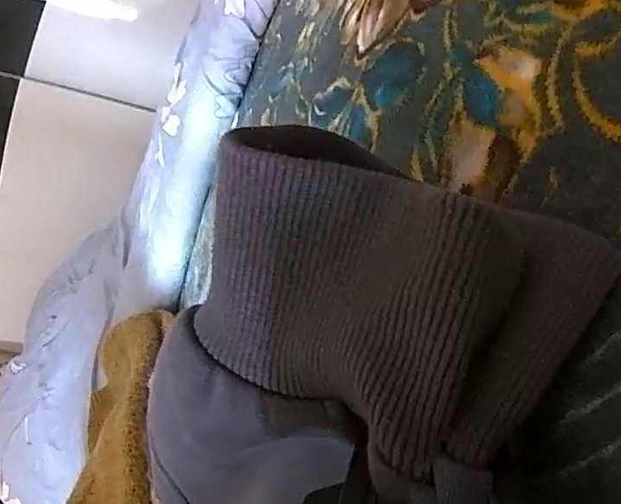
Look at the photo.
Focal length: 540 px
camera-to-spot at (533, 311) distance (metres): 0.097
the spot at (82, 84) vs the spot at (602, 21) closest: spot at (602, 21)
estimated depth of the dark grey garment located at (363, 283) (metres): 0.103
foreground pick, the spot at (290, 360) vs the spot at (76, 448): spot at (290, 360)
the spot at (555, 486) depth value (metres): 0.098
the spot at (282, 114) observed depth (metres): 0.388
